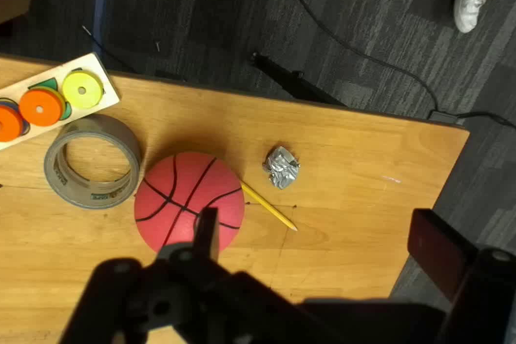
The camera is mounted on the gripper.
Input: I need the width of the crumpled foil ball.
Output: 5.0 cm.
